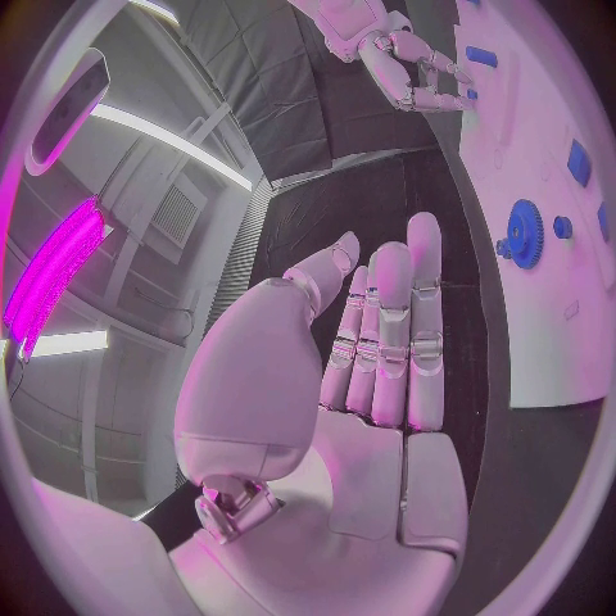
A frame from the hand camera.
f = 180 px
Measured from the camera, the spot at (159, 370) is 113 centimeters away.
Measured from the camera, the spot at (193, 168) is 136 centimeters away.
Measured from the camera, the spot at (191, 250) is 149 centimeters away.
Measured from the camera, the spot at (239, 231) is 139 centimeters away.
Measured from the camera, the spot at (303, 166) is 112 centimeters away.
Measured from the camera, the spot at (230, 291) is 116 centimeters away.
